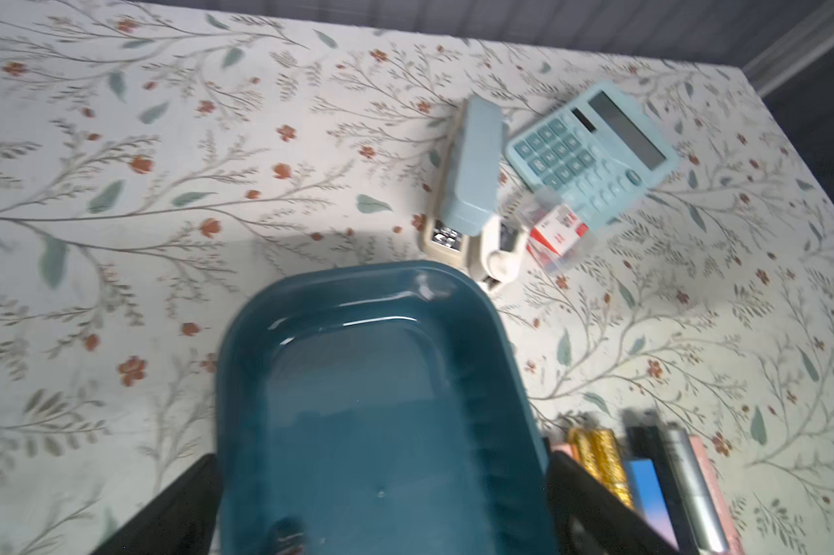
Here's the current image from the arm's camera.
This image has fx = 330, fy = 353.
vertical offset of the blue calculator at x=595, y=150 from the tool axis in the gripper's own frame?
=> Up: 48 mm.
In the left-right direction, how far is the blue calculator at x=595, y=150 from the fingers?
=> Right: 224 mm.
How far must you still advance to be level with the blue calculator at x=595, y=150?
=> 303 mm.
